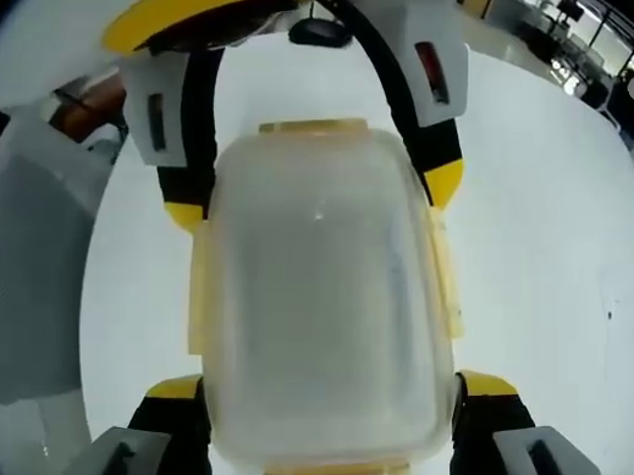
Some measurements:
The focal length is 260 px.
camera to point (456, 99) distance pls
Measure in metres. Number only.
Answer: 0.070
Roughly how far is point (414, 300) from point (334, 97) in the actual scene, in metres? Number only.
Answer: 0.228
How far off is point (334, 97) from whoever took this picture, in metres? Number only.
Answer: 0.256
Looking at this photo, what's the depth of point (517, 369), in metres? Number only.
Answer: 0.145
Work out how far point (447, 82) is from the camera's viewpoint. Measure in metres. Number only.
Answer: 0.065
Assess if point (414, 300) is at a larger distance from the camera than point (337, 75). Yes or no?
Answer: No.
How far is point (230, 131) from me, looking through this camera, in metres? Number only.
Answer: 0.240
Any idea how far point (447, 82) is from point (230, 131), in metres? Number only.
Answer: 0.226
